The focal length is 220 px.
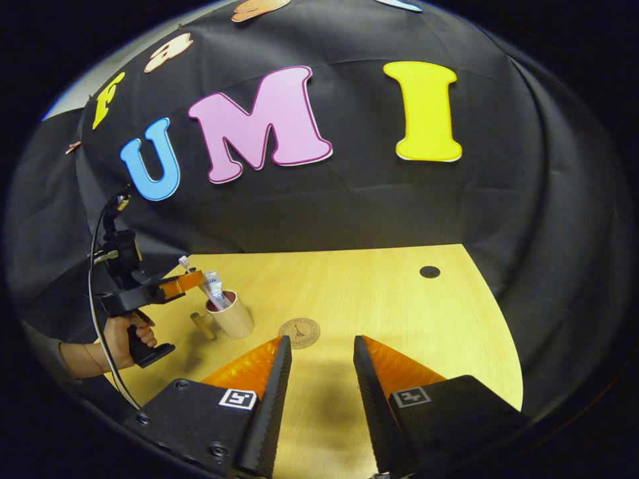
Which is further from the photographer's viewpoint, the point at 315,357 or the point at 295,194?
the point at 295,194

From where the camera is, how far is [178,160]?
0.567 metres

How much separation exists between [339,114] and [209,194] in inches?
19.63

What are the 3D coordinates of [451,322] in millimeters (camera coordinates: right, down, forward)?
(268, 187, 343)

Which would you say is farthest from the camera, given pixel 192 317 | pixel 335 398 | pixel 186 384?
pixel 192 317

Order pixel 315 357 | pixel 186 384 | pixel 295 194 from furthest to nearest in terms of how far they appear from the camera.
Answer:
pixel 295 194
pixel 315 357
pixel 186 384

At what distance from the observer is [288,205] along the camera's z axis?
0.627 m

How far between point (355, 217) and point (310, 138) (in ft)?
0.920

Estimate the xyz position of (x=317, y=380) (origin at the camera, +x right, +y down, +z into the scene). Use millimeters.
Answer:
(-3, 270, 290)

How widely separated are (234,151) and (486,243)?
32.45 inches

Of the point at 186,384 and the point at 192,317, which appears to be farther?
the point at 192,317

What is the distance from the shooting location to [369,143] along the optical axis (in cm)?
46.4

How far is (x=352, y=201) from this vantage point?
578 millimetres

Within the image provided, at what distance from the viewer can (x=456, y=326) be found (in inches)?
12.96

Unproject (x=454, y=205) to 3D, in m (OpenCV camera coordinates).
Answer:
(0.376, -0.109, 0.505)

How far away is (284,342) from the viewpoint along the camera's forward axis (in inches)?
5.12

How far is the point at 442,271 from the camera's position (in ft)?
1.628

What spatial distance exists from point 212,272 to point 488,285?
83.4 centimetres

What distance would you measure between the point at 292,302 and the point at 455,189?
21.41 inches

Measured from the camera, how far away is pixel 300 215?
2.109 feet

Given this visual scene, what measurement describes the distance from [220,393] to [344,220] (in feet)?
1.944

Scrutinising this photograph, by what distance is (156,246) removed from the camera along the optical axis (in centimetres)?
86.1
